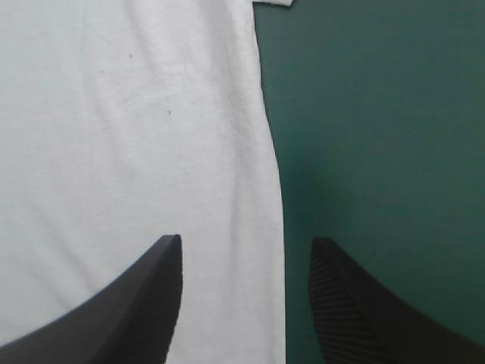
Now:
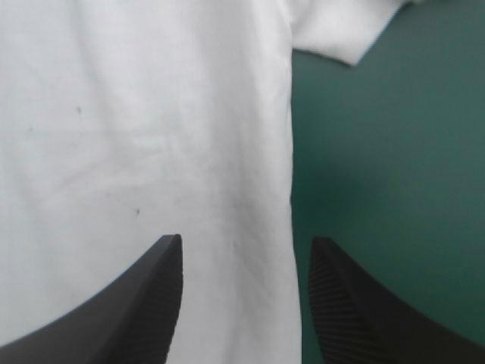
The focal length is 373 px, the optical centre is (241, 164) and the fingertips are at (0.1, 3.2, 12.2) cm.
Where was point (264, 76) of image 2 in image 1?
[237, 13]
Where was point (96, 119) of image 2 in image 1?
[141, 60]
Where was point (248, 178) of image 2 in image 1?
[234, 74]
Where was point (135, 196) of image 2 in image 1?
[167, 103]
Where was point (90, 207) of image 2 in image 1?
[140, 114]
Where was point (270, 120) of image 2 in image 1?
[242, 37]
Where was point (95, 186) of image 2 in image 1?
[142, 101]
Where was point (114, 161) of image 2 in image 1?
[154, 83]
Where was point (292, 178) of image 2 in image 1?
[260, 72]
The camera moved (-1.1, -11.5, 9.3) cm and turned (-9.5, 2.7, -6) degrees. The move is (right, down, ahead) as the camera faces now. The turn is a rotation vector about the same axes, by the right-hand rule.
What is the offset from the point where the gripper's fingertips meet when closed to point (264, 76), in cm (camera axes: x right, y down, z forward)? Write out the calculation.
In image 1: (237, 13)
Lens distortion: small
With the camera's turn undone = (237, 13) rotated by (9.5, -2.7, 6) degrees = (239, -65)
Shift in y = -65 − 76 = -141 px
Pixels from centre = -65 − 164 = -229 px
Depth = (focal length × move down − pixels from centre × move ahead) / shift = (373 × (-11.5) − (-229) × 9.3) / (-141) = (-4289.5 − (-2129.7)) / (-141) = -2159.8 / (-141) = 15.3 cm
Right of the camera = (x − centre x) × depth / focal length = (264 − 241) × 15.3 / 373 = 0.9 cm
Down from the camera = (y − centre y) × depth / focal length = (76 − 164) × 15.3 / 373 = -3.6 cm
Offset = (right, down, depth) − fingertips = (0.9, -3.6, 15.3) − (0.1, 3.2, 12.2) = (0.8, -6.8, 3.1) cm
Between the fingers? no
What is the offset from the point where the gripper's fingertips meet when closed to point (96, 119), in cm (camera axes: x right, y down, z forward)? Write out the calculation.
In image 1: (141, 60)
Lens distortion: small
With the camera's turn undone = (141, 60) rotated by (9.5, -2.7, 6) degrees = (130, -24)
Shift in y = -24 − 119 = -143 px
Pixels from centre = -24 − 164 = -188 px
Depth = (focal length × move down − pixels from centre × move ahead) / shift = (373 × (-11.5) − (-188) × 9.3) / (-143) = (-4289.5 − (-1748.4)) / (-143) = -2541.1 / (-143) = 17.8 cm
Right of the camera = (x − centre x) × depth / focal length = (96 − 241) × 17.8 / 373 = -6.9 cm
Down from the camera = (y − centre y) × depth / focal length = (119 − 164) × 17.8 / 373 = -2.1 cm
Offset = (right, down, depth) − fingertips = (-6.9, -2.1, 17.8) − (0.1, 3.2, 12.2) = (-7.0, -5.3, 5.6) cm
Between the fingers? no
